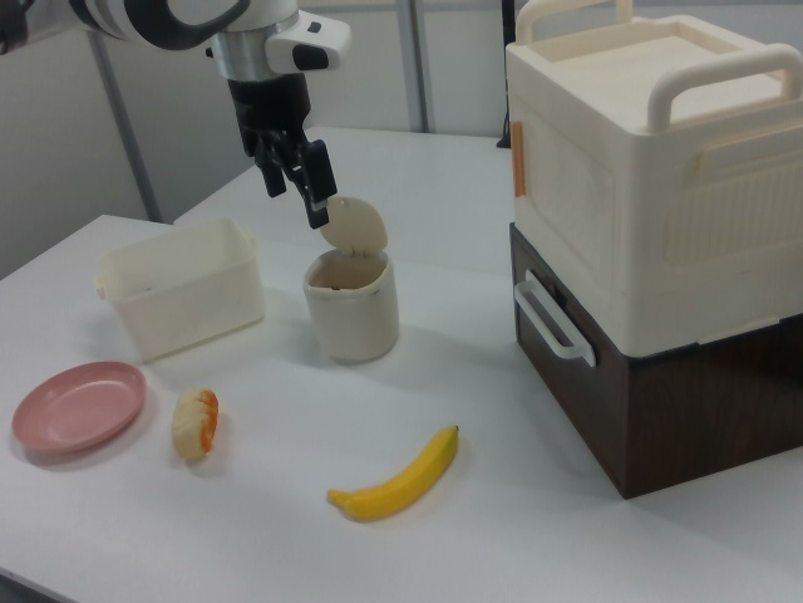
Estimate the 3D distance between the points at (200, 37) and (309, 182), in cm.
17.9
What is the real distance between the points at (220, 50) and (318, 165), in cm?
13.9
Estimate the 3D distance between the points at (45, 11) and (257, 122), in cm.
20.2
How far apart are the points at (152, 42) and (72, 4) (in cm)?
9.3
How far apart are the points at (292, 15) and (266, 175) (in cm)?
20.6
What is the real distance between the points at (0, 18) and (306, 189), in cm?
30.4
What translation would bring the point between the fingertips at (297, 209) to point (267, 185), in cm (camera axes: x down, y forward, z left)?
-2.9, 1.3, 3.6
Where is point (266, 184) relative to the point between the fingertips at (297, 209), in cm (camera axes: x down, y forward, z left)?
-3.0, 1.3, 3.7
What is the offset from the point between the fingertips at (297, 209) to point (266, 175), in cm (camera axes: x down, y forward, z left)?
-3.9, 0.6, 3.6
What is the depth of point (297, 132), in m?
0.76
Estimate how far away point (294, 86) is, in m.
0.74
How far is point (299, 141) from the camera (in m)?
0.76
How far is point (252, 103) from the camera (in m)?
0.73
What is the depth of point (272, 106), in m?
0.73
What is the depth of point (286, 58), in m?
0.70
